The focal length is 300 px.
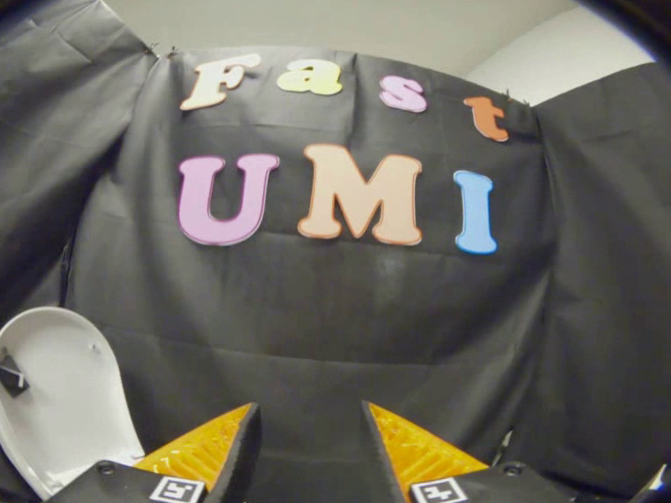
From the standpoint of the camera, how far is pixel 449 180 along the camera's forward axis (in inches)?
33.96

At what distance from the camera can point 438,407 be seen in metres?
0.712

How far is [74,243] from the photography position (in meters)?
0.677

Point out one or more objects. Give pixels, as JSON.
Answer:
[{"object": "white ceiling", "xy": [352, 4]}]

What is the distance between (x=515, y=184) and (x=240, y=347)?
1068mm

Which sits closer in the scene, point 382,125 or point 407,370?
point 407,370

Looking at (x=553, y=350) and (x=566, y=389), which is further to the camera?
(x=553, y=350)

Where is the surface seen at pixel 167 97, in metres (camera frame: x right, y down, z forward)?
(-0.575, -0.657, 0.813)

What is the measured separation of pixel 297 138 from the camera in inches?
31.68

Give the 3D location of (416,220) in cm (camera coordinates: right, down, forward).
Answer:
(22.2, -10.1, 80.7)

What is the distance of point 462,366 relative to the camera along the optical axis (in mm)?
763

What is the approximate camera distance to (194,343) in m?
0.676

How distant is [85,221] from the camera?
698 mm

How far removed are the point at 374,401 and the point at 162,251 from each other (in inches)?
29.13

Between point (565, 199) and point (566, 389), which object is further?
point (565, 199)

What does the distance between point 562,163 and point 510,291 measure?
2.226 feet

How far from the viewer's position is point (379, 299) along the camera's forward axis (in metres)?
0.752

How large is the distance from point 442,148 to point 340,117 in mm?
342
